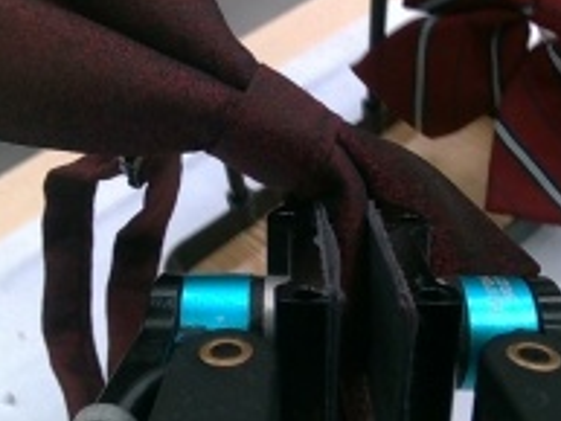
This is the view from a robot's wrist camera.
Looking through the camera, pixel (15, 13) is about 7.6 cm away.
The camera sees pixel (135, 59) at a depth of 8.0 cm.
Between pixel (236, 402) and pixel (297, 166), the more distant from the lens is pixel (297, 166).
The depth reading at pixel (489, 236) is 9.8 cm.
